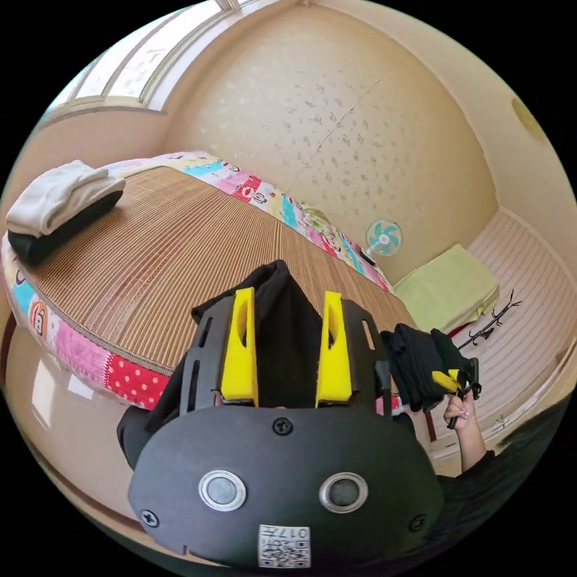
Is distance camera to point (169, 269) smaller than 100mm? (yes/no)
No.
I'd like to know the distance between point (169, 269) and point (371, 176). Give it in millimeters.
Best guess: 1849mm.
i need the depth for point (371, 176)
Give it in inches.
Its depth is about 52.6in.
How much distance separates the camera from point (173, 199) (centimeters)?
It's about 46.9cm away.
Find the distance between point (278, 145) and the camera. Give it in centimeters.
It's roughly 115.2cm from the lens.
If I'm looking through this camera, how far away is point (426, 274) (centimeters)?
The depth is 199.2cm.
